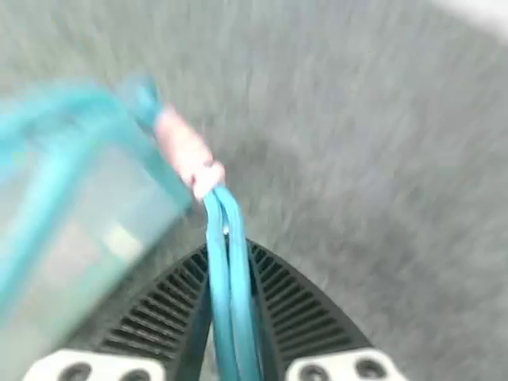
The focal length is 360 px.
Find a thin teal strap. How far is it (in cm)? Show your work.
Location: (222, 214)
Opposite edges: (210, 285), (250, 281)
Size in pixels = √((250 − 210)² + (285 − 281)²) = 40 px
Actual size ≈ 1.3 cm
Distance from the camera = focal length × actual size ÷ size in pixels = 360 × 1.3 ÷ 40 = 11.7 cm
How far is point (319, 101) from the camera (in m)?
0.253
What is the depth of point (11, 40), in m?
0.240
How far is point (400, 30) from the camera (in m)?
0.276
